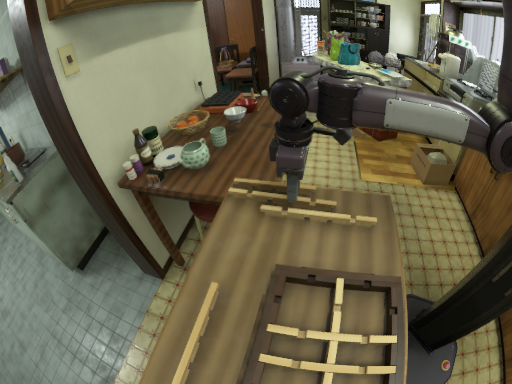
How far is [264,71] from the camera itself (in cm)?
319.8

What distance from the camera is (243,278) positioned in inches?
15.83

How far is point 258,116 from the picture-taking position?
1185 millimetres

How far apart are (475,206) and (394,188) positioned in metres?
0.720

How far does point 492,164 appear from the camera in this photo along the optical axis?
0.690 feet

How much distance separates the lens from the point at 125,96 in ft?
2.802

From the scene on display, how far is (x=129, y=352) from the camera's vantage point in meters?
0.912

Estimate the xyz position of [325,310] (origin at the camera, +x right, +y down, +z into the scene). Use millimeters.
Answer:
(116, 198, 339)

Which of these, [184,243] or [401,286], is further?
[184,243]

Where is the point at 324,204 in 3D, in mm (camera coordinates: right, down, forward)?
(152, 28, 496)

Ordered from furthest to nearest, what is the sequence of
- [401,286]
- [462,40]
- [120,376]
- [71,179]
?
[462,40], [71,179], [120,376], [401,286]

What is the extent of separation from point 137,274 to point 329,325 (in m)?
1.367

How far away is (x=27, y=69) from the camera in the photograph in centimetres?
43.3

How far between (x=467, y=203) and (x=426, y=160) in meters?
0.517

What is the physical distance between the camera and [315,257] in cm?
42.0

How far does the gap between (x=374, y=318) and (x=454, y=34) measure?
3028mm

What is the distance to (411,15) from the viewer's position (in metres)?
2.510

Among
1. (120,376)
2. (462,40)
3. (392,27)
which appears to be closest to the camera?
(120,376)

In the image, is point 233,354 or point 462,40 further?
point 462,40

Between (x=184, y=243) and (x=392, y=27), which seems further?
(x=392, y=27)

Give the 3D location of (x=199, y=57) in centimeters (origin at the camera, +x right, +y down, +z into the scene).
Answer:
(-39.2, -93.3, 137.9)

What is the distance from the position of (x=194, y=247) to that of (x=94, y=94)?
42.68 inches

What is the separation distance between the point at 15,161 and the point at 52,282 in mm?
988
